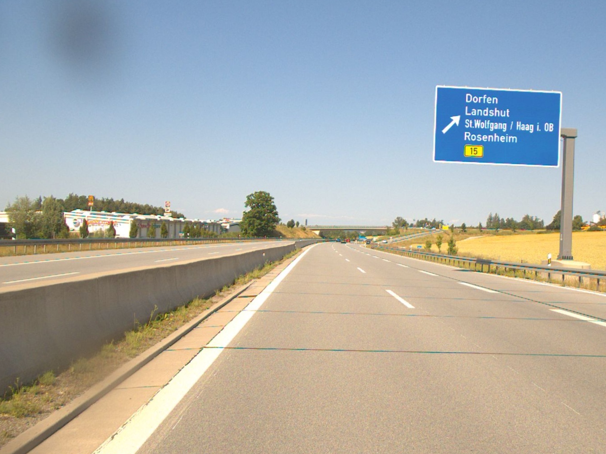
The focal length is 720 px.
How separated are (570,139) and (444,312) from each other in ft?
89.6

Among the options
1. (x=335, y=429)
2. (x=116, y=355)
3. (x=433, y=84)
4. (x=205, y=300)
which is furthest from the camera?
(x=433, y=84)

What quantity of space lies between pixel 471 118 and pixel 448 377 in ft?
108

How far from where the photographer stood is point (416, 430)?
576 cm

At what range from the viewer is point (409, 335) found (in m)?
11.7

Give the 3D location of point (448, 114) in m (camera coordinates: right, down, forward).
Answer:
(7.99, -5.89, 39.32)

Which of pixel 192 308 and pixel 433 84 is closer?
pixel 192 308

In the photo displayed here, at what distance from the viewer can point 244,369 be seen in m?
8.53

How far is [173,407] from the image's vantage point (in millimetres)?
6563

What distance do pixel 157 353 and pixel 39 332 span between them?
197 cm

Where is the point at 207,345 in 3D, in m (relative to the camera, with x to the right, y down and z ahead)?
(-1.32, 1.58, 10.19)

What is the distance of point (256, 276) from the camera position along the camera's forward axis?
2626 centimetres

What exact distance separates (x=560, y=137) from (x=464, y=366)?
33.4m

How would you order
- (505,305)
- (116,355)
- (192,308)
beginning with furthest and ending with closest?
(505,305) → (192,308) → (116,355)

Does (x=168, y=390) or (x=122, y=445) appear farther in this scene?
(x=168, y=390)

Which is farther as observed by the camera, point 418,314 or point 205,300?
point 205,300

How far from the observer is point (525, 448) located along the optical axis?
534 cm

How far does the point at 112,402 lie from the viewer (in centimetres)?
689

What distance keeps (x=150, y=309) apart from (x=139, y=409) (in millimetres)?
5795

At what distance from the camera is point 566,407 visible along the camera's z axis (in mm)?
6646

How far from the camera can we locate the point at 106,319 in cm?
1003

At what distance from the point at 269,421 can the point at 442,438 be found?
1466 mm

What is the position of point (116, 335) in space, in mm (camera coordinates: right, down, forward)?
(-2555, 1419, 10105)
